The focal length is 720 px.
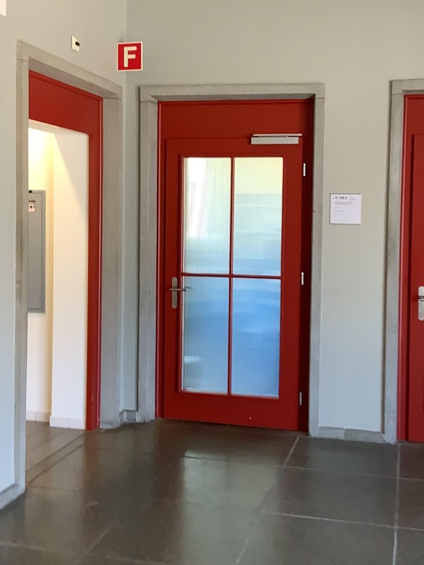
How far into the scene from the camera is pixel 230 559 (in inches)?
130

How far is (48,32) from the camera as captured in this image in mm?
4125

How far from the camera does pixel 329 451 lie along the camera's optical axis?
4772 mm

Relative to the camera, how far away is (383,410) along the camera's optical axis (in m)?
4.97

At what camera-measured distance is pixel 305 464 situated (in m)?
4.52

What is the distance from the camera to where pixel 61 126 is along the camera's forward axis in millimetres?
4585

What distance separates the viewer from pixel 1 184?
12.3ft

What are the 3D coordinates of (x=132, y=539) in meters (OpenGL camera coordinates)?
(-0.37, -1.21, -3.50)

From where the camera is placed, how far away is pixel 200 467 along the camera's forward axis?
4456mm

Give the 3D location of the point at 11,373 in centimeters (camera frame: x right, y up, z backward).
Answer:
(-107, -48, -393)

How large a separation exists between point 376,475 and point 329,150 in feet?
7.06

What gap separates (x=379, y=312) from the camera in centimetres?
493

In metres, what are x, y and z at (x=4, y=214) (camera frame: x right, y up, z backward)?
(-1.09, 0.36, -3.81)
